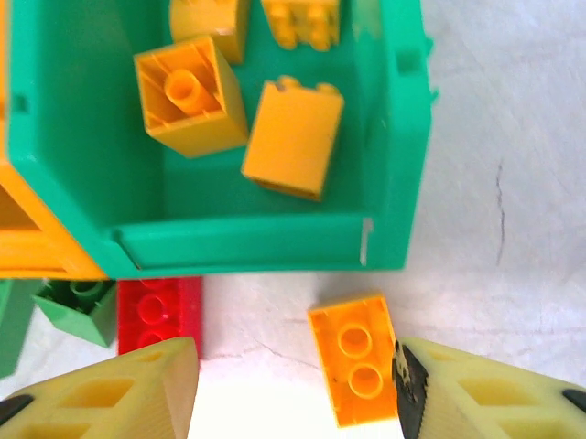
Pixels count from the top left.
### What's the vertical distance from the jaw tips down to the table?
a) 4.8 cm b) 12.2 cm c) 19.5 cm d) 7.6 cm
d

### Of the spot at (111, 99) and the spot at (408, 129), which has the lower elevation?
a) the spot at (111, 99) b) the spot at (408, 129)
a

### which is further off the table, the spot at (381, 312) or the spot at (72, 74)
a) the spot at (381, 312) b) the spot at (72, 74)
b

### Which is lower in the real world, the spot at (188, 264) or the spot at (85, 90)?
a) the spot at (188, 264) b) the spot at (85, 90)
a

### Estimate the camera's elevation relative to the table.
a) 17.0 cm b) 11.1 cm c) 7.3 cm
a

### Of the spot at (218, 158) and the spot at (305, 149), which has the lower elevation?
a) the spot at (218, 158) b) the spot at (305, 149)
a

